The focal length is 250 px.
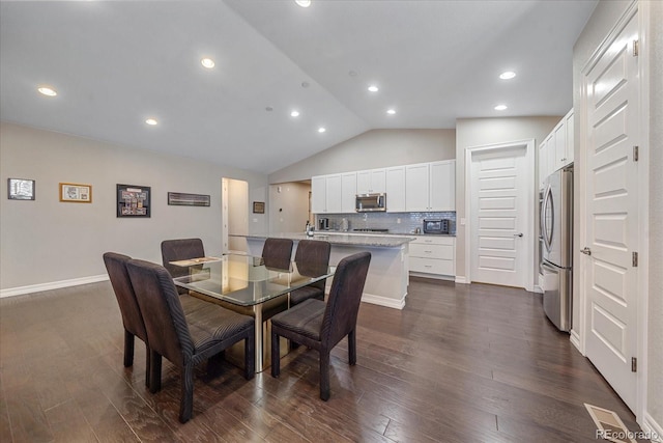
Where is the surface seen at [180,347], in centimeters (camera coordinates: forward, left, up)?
(131, 81, -67)

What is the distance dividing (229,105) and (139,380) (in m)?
3.81

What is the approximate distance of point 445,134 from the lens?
16.1 ft

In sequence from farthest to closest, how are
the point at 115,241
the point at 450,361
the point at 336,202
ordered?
the point at 336,202
the point at 115,241
the point at 450,361

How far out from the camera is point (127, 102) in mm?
3557

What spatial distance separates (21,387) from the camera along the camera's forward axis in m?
1.66

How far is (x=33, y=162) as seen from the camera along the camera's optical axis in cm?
374

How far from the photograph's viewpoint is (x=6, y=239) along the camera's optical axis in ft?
11.6

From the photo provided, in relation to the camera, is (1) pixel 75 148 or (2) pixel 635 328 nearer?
(2) pixel 635 328

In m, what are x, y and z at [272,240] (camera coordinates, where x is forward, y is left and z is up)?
(3.21, 0.76, -0.24)

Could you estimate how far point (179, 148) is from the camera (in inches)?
204

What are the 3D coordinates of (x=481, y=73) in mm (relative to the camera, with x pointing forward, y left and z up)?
(2859, -1745, 1727)

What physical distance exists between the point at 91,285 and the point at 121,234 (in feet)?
3.23

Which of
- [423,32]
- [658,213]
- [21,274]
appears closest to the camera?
[658,213]

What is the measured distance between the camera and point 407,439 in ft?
4.23

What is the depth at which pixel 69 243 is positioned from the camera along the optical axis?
4.06m

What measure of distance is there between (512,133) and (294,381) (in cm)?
460

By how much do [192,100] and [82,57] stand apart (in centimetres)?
121

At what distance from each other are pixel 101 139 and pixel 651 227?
22.1 ft

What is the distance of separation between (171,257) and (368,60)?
3266 millimetres

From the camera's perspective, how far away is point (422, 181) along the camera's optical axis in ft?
16.1

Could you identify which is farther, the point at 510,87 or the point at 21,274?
the point at 21,274

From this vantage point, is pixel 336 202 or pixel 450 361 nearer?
pixel 450 361
